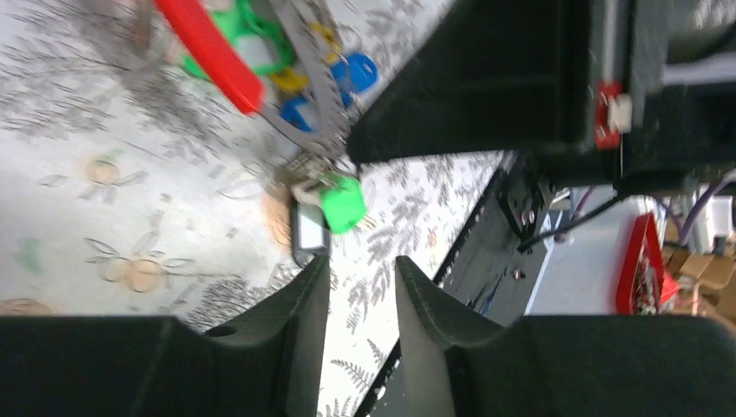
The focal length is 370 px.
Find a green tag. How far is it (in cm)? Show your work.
Location: (344, 203)
Edges: (322, 206), (362, 196)
Size in pixels = sqrt((362 - 322)**2 + (206 - 196)**2) = 41 px
Real size ~ 2.0 cm
Distance = focal length * real size / size in pixels = 370 * 2.0 / 41 = 18.0 cm
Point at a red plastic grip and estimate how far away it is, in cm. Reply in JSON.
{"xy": [228, 71], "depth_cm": 11.7}
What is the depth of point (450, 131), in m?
0.143
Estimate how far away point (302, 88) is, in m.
0.187
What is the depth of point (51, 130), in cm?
12.9
